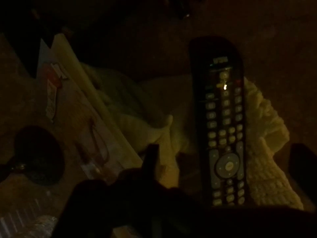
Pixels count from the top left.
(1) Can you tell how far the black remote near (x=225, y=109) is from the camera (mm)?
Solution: That's 205 millimeters.
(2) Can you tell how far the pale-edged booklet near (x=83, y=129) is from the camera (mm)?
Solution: That's 252 millimeters.
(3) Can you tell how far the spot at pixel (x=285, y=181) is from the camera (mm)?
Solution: That's 230 millimeters.
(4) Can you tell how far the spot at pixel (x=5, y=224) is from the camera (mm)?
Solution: That's 466 millimeters.
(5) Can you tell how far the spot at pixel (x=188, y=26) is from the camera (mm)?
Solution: That's 245 millimeters.
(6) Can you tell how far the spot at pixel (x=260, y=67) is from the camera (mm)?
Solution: That's 227 millimeters.
